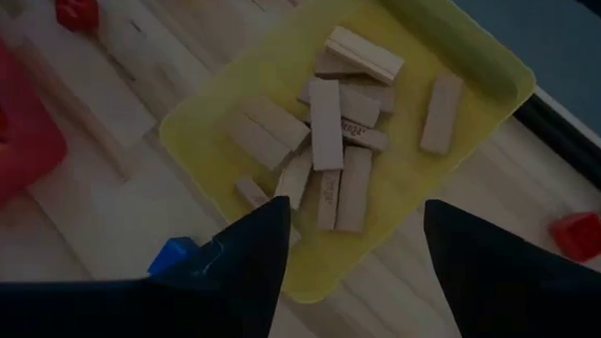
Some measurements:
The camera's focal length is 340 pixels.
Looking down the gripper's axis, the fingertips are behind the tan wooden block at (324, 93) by 19.9 cm.
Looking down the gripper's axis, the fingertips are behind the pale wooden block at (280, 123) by 19.9 cm.
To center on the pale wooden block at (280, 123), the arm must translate left.
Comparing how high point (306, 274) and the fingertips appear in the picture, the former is lower.
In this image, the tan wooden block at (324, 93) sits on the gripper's left.
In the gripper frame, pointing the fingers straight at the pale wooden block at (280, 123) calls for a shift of 5.4 cm left and 2.9 cm down.
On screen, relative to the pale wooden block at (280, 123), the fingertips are lower.
